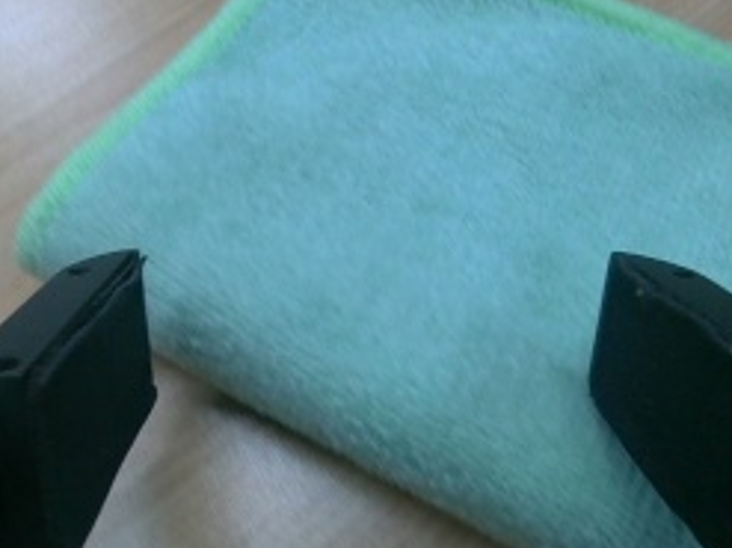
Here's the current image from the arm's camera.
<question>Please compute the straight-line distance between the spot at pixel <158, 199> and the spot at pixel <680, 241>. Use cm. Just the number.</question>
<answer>10.0</answer>
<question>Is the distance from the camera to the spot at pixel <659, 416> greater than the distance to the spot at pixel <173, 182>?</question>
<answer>No.</answer>
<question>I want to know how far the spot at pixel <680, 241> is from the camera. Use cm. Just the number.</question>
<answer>12.5</answer>
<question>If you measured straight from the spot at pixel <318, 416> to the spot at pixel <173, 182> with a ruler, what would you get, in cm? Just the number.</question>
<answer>5.4</answer>
